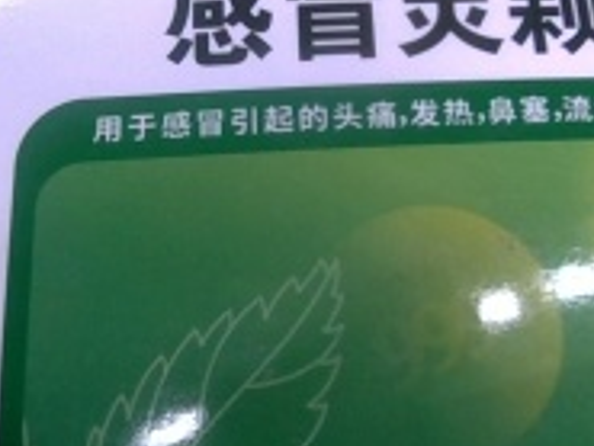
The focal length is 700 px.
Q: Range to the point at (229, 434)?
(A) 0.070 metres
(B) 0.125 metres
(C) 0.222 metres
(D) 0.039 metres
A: (A) 0.070 metres
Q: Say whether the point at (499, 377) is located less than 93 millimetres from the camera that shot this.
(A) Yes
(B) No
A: (A) Yes
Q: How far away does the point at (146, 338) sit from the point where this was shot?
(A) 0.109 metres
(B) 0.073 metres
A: (B) 0.073 metres
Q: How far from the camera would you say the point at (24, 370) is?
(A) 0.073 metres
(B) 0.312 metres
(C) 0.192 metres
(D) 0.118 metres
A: (A) 0.073 metres
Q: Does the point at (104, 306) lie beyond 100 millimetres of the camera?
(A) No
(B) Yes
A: (A) No
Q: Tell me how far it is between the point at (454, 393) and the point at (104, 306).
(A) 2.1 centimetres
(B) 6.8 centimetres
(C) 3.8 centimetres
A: (C) 3.8 centimetres
